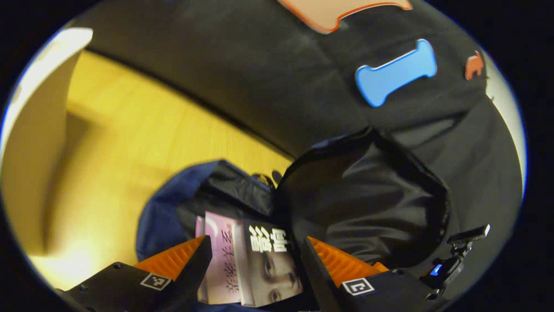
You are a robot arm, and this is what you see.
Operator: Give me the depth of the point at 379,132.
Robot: Its depth is about 0.195 m.
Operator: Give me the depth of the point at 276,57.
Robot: Its depth is about 0.251 m.
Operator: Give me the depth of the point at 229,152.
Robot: Its depth is about 0.424 m.
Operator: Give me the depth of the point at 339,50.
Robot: Its depth is about 0.246 m.
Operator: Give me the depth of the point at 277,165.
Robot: Its depth is about 0.542 m.
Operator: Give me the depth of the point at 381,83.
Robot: Its depth is about 0.319 m.
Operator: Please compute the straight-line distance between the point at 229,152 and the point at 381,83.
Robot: That's roughly 0.408 m.
